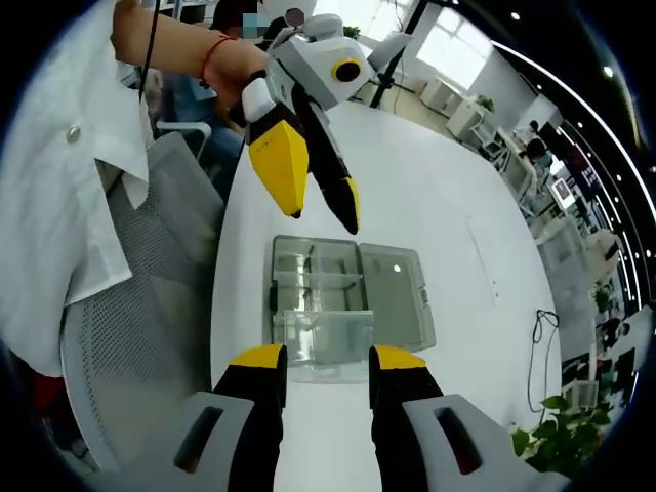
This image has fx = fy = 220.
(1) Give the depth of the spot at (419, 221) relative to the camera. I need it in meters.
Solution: The camera is 0.437 meters from the spot at (419, 221).
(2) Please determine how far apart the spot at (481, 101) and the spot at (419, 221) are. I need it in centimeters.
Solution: They're about 431.6 centimeters apart.
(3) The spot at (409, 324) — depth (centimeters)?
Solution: Somewhere near 29.3 centimeters.
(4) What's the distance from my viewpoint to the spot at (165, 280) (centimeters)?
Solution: It's about 20.9 centimeters away.
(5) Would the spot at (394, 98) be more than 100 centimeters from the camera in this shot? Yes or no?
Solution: yes
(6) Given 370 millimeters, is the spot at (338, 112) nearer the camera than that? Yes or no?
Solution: no
